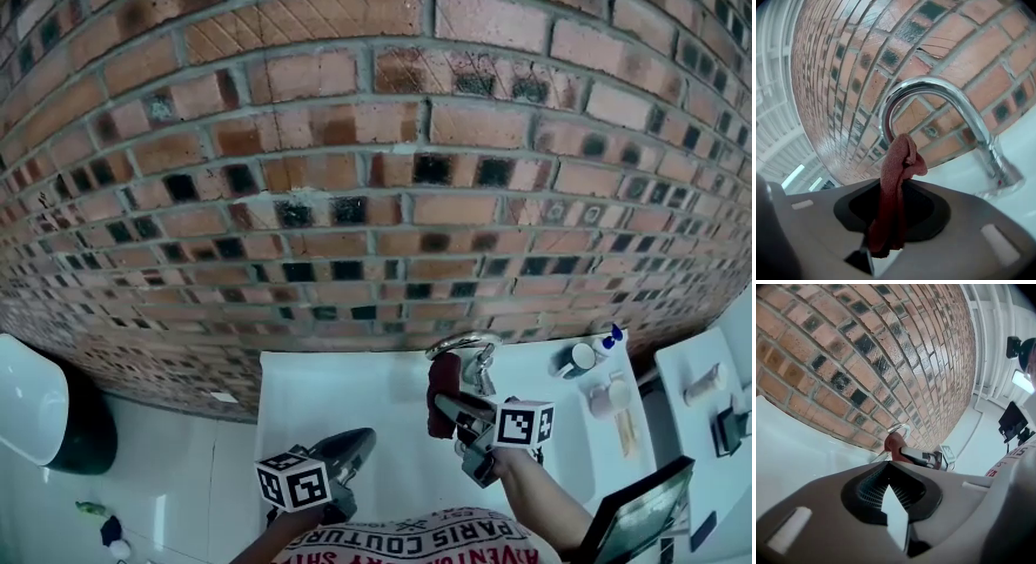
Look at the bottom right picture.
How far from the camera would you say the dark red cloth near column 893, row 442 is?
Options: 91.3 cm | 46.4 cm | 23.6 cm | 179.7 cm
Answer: 23.6 cm
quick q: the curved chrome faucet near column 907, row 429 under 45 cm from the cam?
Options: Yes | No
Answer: Yes
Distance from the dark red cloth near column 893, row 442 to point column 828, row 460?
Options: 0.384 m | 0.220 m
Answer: 0.220 m
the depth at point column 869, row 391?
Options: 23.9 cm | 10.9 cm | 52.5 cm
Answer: 23.9 cm
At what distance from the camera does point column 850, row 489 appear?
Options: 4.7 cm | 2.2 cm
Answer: 4.7 cm
